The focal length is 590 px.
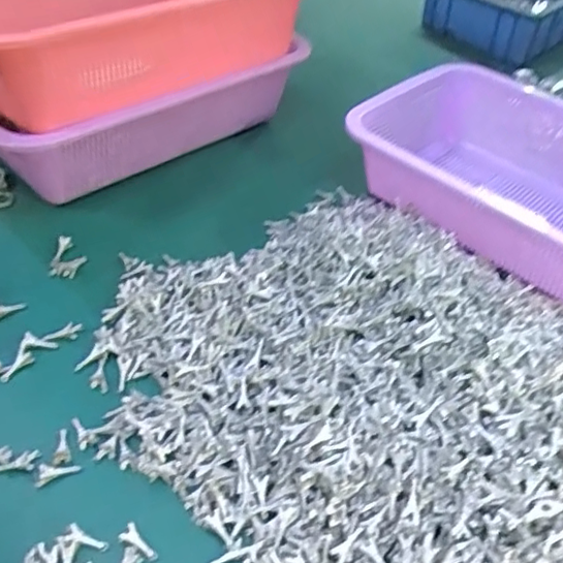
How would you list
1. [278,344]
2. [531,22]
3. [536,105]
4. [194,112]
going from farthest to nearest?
[531,22]
[536,105]
[194,112]
[278,344]

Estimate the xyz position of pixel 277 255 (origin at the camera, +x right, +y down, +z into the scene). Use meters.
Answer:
(-0.003, -0.019, 0.426)

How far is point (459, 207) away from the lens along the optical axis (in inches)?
17.60

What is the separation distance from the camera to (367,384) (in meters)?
0.343

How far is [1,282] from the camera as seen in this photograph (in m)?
0.425

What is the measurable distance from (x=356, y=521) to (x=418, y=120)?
15.06 inches

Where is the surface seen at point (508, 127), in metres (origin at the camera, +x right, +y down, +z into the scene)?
(0.233, -0.158, 0.590)

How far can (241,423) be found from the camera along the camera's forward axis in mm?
345

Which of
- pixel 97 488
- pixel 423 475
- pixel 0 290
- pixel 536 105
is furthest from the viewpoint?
pixel 536 105

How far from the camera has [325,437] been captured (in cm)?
31.2

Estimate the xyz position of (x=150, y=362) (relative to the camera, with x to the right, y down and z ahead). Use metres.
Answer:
(-0.081, 0.050, 0.379)

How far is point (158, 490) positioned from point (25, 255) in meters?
0.212

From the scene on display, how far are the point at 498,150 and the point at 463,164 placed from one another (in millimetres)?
41

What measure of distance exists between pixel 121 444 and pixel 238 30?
473mm

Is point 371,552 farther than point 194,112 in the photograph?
No

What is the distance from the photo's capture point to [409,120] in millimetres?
543

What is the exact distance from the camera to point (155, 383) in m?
0.369

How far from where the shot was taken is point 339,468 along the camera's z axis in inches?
11.98

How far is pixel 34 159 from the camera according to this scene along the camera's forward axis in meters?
0.427

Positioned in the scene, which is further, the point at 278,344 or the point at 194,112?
the point at 194,112

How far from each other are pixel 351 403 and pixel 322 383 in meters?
0.021

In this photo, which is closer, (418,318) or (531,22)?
(418,318)

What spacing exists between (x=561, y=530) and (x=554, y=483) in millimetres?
21
